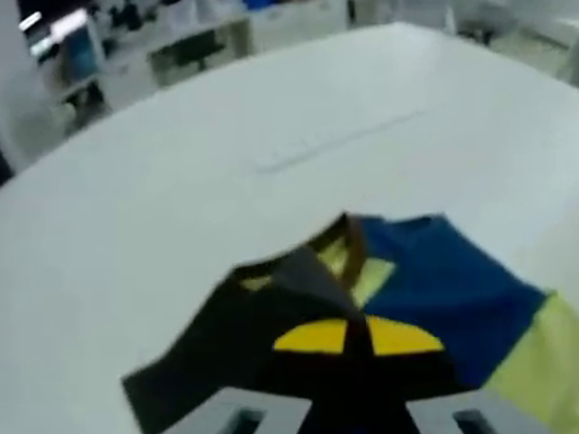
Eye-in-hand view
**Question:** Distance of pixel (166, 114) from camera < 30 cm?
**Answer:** no

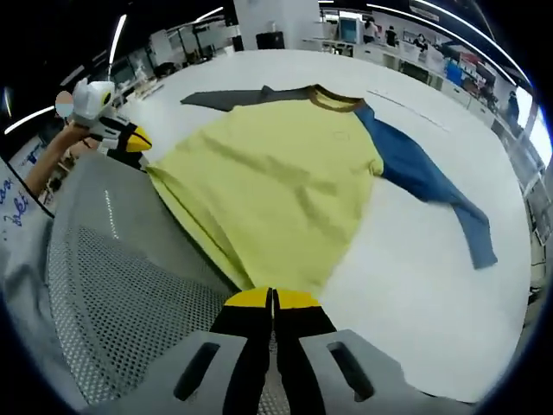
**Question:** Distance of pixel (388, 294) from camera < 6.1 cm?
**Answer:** no

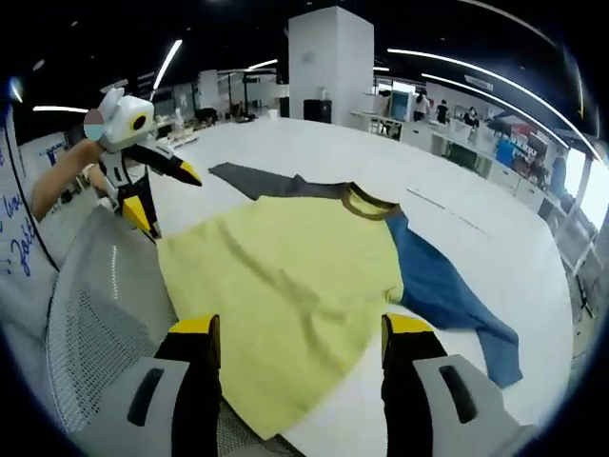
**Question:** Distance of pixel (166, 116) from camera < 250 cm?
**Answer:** no

